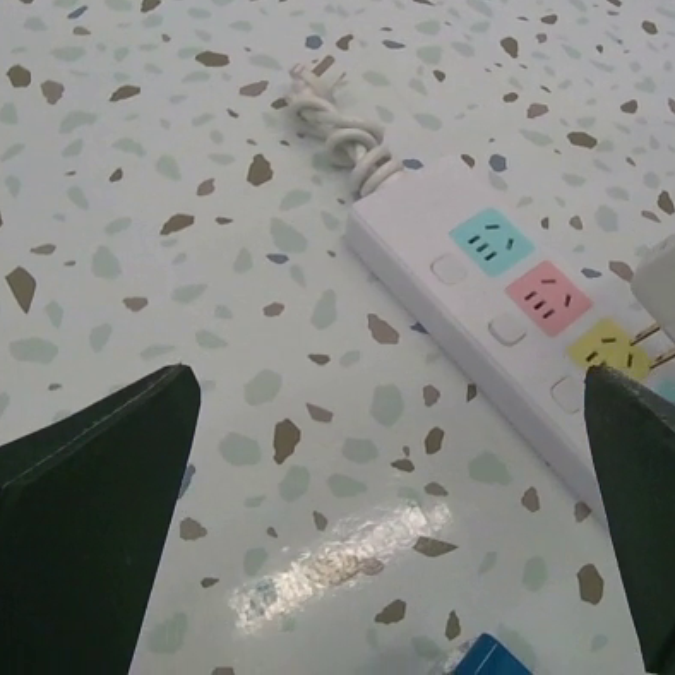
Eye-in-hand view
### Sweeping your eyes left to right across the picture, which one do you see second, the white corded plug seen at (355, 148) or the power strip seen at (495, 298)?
the power strip

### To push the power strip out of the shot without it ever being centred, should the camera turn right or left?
left

